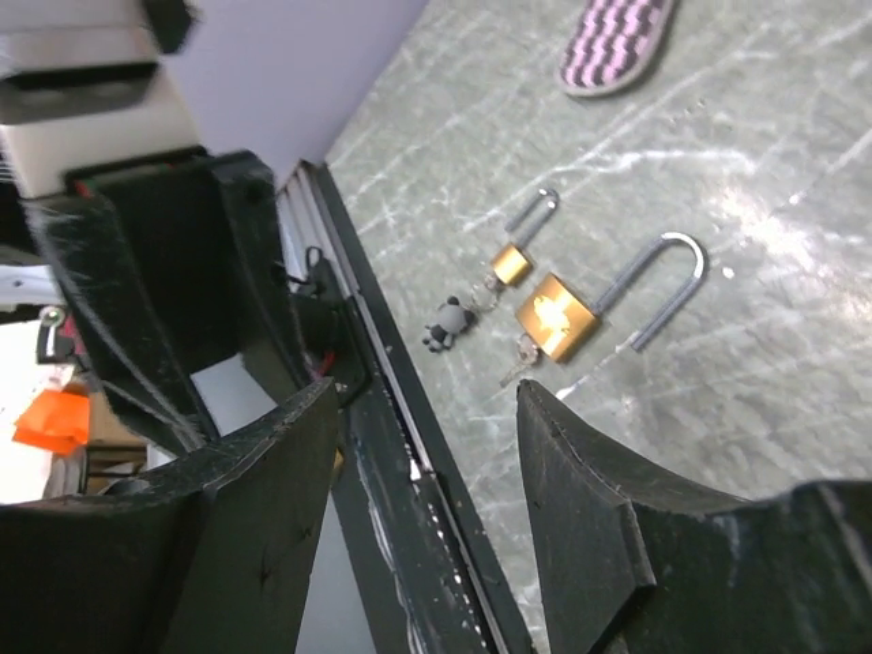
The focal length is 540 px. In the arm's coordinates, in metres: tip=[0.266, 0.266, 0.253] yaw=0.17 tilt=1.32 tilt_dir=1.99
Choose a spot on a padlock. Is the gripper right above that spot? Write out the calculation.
Padlock: at (555, 319)
Going straight down, the gripper lands at: (723, 456)
Offset right in the picture ~ -0.096 m
Offset up in the picture ~ 0.106 m
Picture right, in the arm's axes = (cos(yaw), sin(yaw)) = (cos(0.17), sin(0.17)) = (0.986, 0.169)
Picture up, in the arm's axes = (-sin(yaw), cos(yaw)) = (-0.169, 0.986)
Move = offset right * picture right + offset up * picture up = -0.096 * (0.986, 0.169) + 0.106 * (-0.169, 0.986) = (-0.113, 0.088) m
Goal = tip + move = (0.266, 0.266) + (-0.113, 0.088) = (0.153, 0.354) m
Distance to move = sqrt((-0.113)**2 + 0.088**2) = 0.143 m
Lined up (within 0.02 m)? 0.143 >= 0.02, so no
